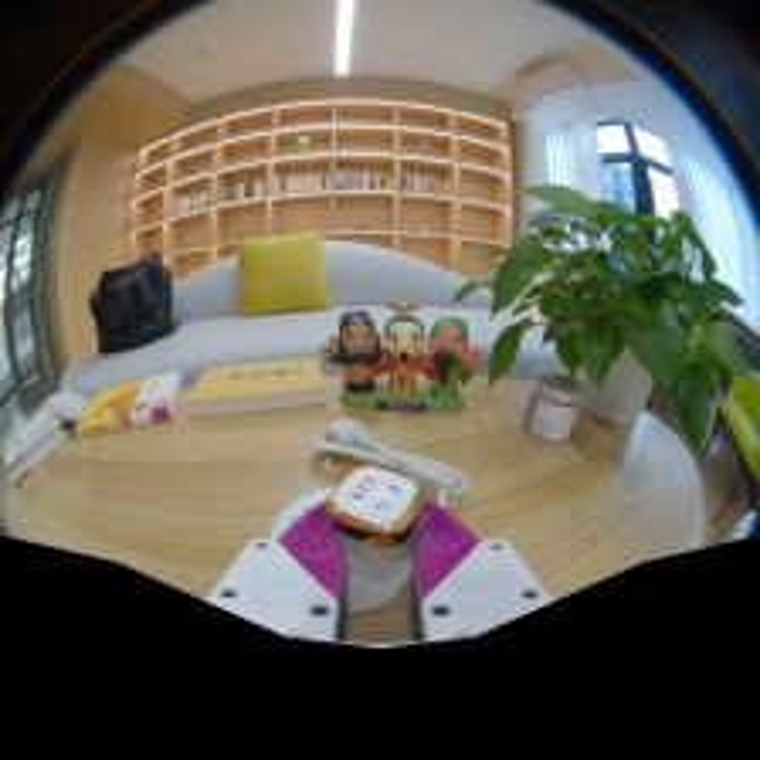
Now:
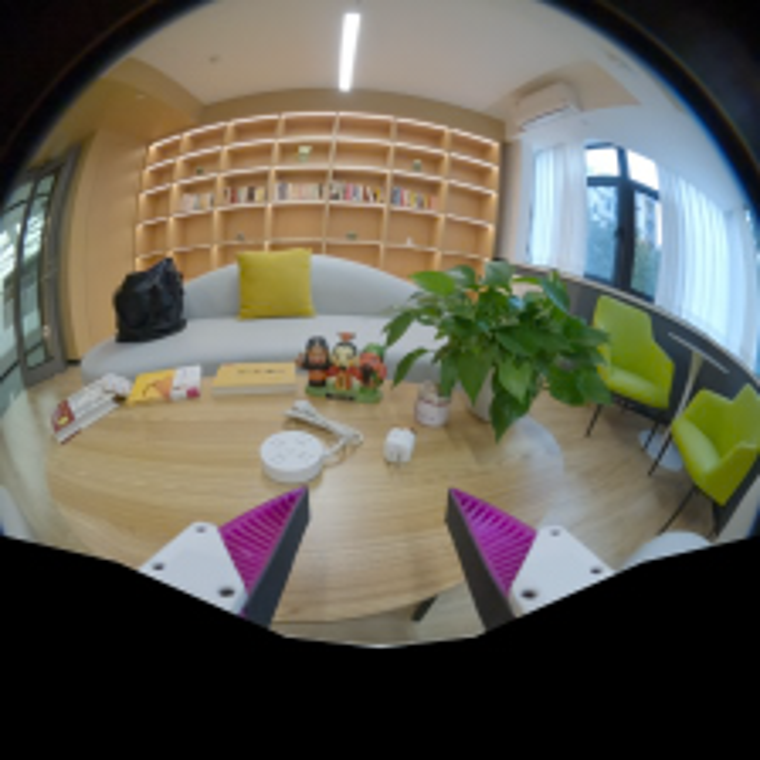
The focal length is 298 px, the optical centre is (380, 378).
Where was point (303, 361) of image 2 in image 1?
[337, 350]
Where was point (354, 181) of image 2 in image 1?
[359, 170]
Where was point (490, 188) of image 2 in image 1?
[503, 170]
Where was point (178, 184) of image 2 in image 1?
[170, 187]
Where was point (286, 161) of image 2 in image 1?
[285, 153]
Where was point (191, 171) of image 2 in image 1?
[184, 172]
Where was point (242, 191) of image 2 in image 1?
[239, 188]
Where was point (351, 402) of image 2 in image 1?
[421, 413]
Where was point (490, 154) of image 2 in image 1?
[498, 135]
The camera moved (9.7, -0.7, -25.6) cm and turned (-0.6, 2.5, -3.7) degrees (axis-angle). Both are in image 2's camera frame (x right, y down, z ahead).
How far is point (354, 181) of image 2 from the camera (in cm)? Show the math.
Same point in image 1: (359, 170)
Lens distortion: too large to triangulate
Depth ≈ 241.9 cm
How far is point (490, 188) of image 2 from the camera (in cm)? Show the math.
Same point in image 1: (503, 170)
Lens distortion: too large to triangulate
Depth ≈ 249.9 cm
